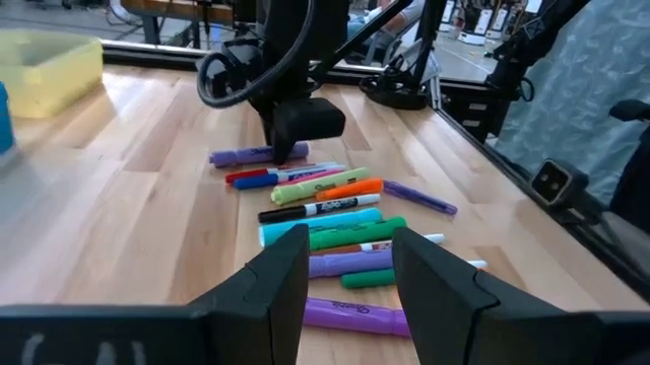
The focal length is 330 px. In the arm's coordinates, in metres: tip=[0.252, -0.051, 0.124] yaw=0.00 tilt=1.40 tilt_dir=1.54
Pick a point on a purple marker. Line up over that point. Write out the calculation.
Purple marker: at (328, 313)
Where the gripper would land: below the picture
Offset right in the picture ≈ 0.008 m
Offset up in the picture ≈ 0.069 m
Picture right, in the arm's axes = (cos(yaw), sin(yaw)) = (cos(0.00), sin(0.00)) = (1.000, 0.000)
Picture up, in the arm's axes = (-sin(yaw), cos(yaw)) = (0.000, 1.000)
Move = offset right × picture right + offset up × picture up = 0.008 × (1.000, 0.000) + 0.069 × (0.000, 1.000) = (0.008, 0.069) m
Goal = tip + move = (0.252, -0.051) + (0.008, 0.069) = (0.260, 0.018) m
Length of the move = √(0.008² + 0.069²) = 0.069 m
Lined up before the move (within 0.02 m)? 0.069 ≥ 0.02, so no
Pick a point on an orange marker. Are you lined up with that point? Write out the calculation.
Orange marker: at (367, 187)
Where the gripper would land: below the picture
Offset right in the picture ≈ 0.052 m
Offset up in the picture ≈ 0.245 m
Picture right, in the arm's axes = (cos(yaw), sin(yaw)) = (cos(0.00), sin(0.00)) = (1.000, 0.000)
Picture up, in the arm's axes = (-sin(yaw), cos(yaw)) = (0.000, 1.000)
Move = offset right × picture right + offset up × picture up = 0.052 × (1.000, 0.000) + 0.245 × (0.000, 1.000) = (0.052, 0.245) m
Goal = tip + move = (0.252, -0.051) + (0.052, 0.245) = (0.304, 0.194) m
Length of the move = √(0.052² + 0.245²) = 0.250 m
Lined up (within 0.02 m)? 0.250 ≥ 0.02, so no
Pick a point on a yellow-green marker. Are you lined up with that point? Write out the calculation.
Yellow-green marker: at (285, 194)
Where the gripper would land: below the picture
Offset right in the picture ≈ -0.038 m
Offset up in the picture ≈ 0.208 m
Picture right, in the arm's axes = (cos(yaw), sin(yaw)) = (cos(0.00), sin(0.00)) = (1.000, 0.000)
Picture up, in the arm's axes = (-sin(yaw), cos(yaw)) = (0.000, 1.000)
Move = offset right × picture right + offset up × picture up = -0.038 × (1.000, 0.000) + 0.208 × (0.000, 1.000) = (-0.038, 0.208) m
Goal = tip + move = (0.252, -0.051) + (-0.038, 0.208) = (0.214, 0.157) m
Length of the move = √((-0.038)² + 0.208²) = 0.211 m
Lined up (within 0.02 m)? 0.211 ≥ 0.02, so no
